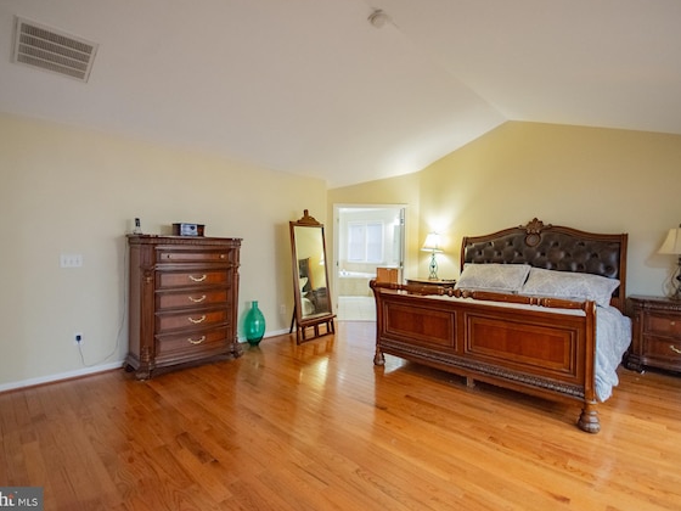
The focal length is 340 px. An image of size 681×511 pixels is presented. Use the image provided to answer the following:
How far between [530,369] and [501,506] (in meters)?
1.22

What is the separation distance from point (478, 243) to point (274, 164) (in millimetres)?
2957

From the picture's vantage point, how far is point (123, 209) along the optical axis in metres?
3.41

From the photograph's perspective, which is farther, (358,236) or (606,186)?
(358,236)

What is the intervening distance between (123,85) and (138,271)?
5.17 ft

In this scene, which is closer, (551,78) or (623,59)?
(623,59)

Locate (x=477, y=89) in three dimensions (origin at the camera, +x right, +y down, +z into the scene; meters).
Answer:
(1.38, -1.67, 3.39)

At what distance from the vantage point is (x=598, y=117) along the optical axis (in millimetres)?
3440

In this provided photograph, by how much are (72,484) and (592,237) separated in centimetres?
488

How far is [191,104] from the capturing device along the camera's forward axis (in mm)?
3041

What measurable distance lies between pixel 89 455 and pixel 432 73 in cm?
374

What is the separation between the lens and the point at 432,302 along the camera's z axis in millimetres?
3104

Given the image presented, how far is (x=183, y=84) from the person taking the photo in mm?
2786

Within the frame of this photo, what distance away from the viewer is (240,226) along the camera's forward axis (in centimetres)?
430

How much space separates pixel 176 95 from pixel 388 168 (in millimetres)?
3132

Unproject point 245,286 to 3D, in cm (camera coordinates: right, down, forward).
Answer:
(-121, 39, 436)

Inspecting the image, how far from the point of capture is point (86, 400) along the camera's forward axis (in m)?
2.72

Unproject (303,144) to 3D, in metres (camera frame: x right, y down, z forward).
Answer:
(-0.43, -1.31, 4.02)

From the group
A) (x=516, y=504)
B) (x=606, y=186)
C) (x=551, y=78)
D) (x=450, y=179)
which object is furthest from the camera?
(x=450, y=179)

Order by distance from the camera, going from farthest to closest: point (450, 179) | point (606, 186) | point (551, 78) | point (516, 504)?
point (450, 179) → point (606, 186) → point (551, 78) → point (516, 504)

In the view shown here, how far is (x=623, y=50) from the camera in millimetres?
2137

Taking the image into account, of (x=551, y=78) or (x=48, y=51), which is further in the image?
(x=551, y=78)

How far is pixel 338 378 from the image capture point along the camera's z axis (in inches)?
125
